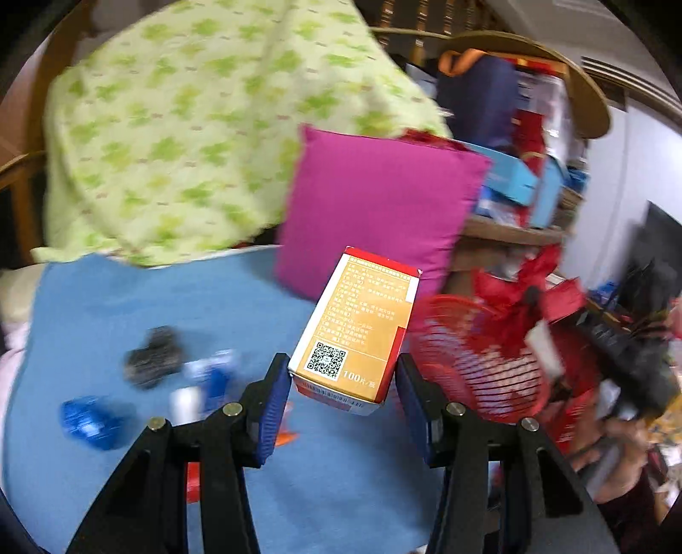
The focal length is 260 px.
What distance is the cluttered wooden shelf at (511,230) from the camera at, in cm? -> 60.6 centimetres.
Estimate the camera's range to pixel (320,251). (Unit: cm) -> 48.9 centimetres.
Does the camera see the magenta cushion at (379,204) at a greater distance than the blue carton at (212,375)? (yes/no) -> Yes.
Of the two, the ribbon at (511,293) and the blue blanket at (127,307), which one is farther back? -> Farther: the blue blanket
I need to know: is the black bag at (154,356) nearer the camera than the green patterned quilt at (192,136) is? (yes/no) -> Yes.
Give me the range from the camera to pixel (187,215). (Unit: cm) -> Roughly 74.8 centimetres from the viewpoint.
